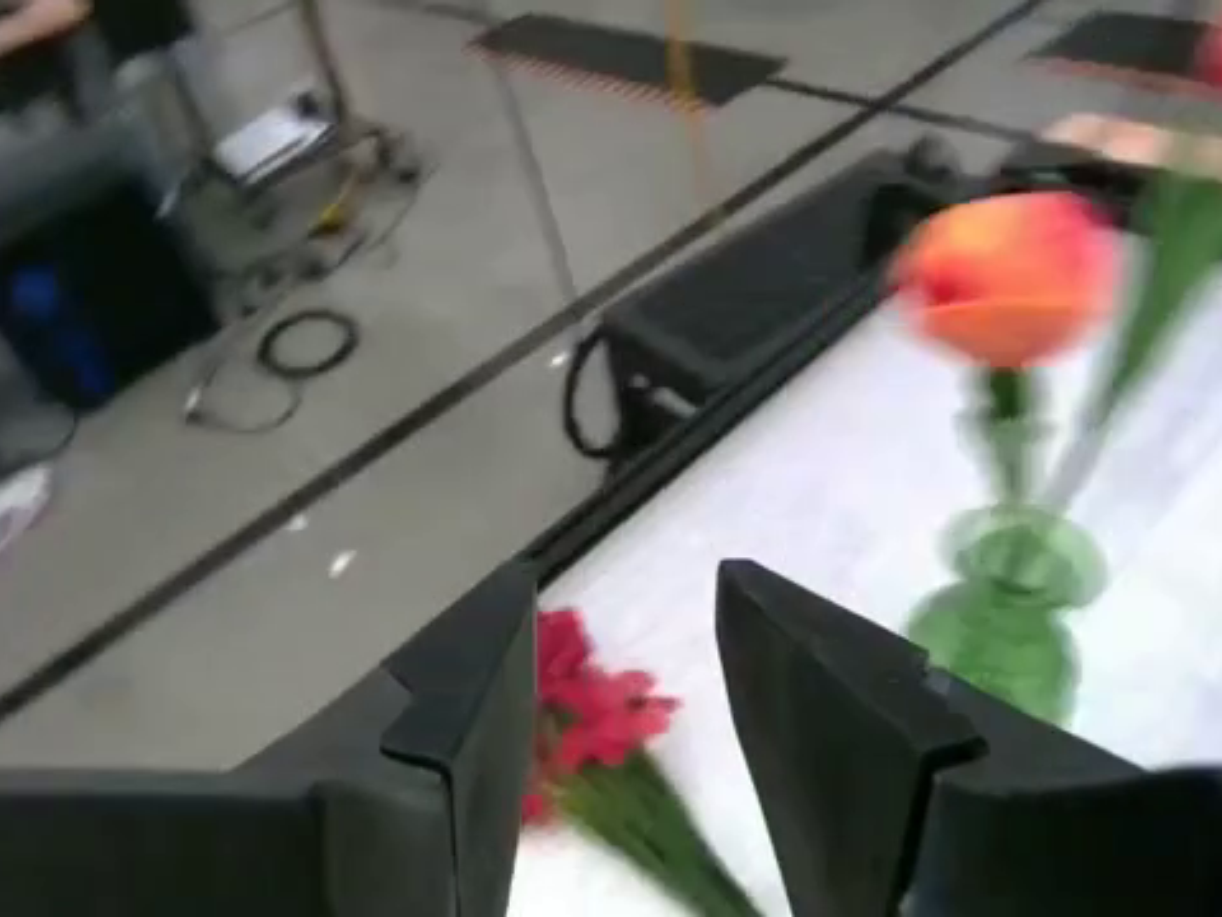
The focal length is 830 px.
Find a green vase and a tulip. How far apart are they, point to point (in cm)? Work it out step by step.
Green vase: pixel (1027, 559), depth ≈ 31.1 cm
Tulip: pixel (1004, 268), depth ≈ 16.1 cm
Difference across the image ≈ 11.8 cm
Depth difference = 31.1 - 16.1 = 15.0 cm
Distance = sqrt(difference across the image^2 + depth difference^2) = sqrt(11.8^2 + 15.0^2) = 19.1 cm
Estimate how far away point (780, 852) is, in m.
0.087
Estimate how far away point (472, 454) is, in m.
1.877
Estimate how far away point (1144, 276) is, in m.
0.255
